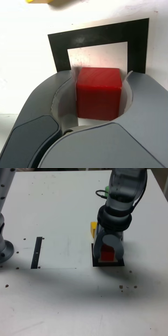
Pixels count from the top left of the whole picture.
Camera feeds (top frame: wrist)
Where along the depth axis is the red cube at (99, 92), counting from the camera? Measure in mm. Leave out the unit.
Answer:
122
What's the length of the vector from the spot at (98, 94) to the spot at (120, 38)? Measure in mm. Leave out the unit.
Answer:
60
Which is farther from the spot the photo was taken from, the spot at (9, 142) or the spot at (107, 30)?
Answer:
spot at (107, 30)
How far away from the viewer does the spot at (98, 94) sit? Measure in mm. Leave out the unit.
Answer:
123
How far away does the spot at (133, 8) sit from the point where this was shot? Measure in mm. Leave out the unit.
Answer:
122
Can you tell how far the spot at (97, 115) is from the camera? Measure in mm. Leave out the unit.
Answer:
132
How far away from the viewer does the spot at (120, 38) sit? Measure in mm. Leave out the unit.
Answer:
135
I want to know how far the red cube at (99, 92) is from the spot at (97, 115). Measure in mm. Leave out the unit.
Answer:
25
